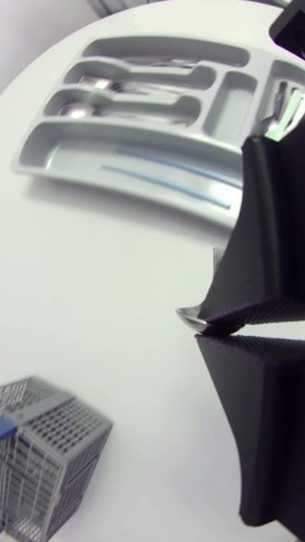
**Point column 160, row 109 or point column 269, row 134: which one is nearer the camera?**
point column 269, row 134

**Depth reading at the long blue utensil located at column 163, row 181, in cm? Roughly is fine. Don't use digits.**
thirty-three centimetres

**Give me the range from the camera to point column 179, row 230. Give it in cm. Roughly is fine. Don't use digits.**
thirty-two centimetres

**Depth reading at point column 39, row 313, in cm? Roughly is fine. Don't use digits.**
thirty-six centimetres

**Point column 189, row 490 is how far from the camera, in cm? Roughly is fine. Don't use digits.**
twenty-seven centimetres

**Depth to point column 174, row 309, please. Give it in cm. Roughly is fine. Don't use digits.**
thirty-one centimetres

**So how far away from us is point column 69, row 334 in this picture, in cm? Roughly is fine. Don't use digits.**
thirty-four centimetres

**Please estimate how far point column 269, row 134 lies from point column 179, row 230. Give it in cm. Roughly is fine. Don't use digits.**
seventeen centimetres

